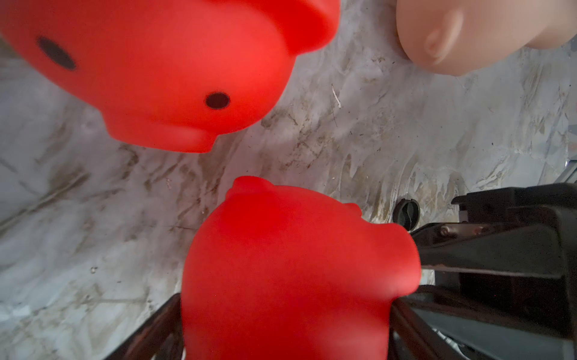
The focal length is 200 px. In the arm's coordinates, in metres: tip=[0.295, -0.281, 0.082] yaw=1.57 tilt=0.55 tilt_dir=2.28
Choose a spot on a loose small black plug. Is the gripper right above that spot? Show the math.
Loose small black plug: at (406, 213)
Spot straight below the gripper: (285, 301)
Offset right in the picture: about 0.174 m
Offset up in the picture: about 0.008 m
Picture right, in the arm's axes = (cos(yaw), sin(yaw)) = (cos(1.57), sin(1.57)) = (0.001, 1.000)
Picture up, in the arm's axes = (-sin(yaw), cos(yaw)) = (-1.000, 0.001)
Move = offset right * picture right + offset up * picture up = 0.174 * (0.001, 1.000) + 0.008 * (-1.000, 0.001) = (-0.008, 0.174) m
Target = tip + move = (0.295, -0.281) + (-0.008, 0.174) = (0.287, -0.107) m
Distance to move = sqrt((-0.008)^2 + 0.174^2) = 0.174 m
Lined up (within 0.02 m)? 0.174 >= 0.02, so no
